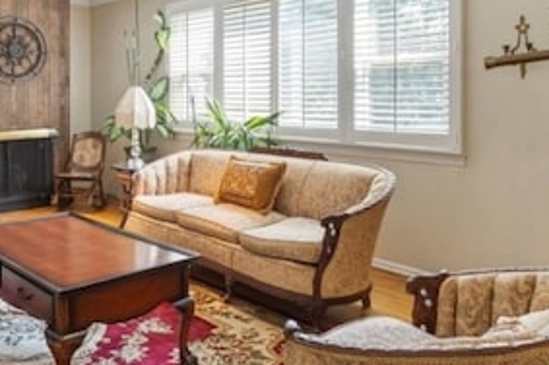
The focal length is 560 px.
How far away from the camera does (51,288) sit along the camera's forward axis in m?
2.23

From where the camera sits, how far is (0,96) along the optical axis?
5566 mm

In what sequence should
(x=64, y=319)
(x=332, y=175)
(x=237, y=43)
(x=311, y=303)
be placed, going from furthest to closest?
(x=237, y=43), (x=332, y=175), (x=311, y=303), (x=64, y=319)

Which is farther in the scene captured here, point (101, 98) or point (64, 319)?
point (101, 98)

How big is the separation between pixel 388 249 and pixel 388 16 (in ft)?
5.54

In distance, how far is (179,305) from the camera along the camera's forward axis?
105 inches

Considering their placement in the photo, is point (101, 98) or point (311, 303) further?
point (101, 98)

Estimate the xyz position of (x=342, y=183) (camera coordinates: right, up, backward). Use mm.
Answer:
(412, 16, -3810)

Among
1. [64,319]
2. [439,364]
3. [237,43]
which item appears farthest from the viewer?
[237,43]

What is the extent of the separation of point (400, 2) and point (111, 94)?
3.91m

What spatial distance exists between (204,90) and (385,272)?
2.45 m

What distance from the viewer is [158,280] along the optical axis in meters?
2.57

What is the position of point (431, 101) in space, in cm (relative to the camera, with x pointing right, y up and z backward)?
(104, 57, -401)

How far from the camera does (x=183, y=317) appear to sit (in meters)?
2.71

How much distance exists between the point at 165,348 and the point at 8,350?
2.58 feet

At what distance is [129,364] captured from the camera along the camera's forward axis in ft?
9.05

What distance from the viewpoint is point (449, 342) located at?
1.50 metres

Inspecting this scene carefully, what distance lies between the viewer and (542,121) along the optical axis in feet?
11.8

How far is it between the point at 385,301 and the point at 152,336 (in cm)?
152

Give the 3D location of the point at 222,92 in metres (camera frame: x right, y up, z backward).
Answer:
(-0.53, 0.89, -5.40)

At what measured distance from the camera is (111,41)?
6.57m

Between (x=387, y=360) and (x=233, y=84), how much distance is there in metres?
4.15
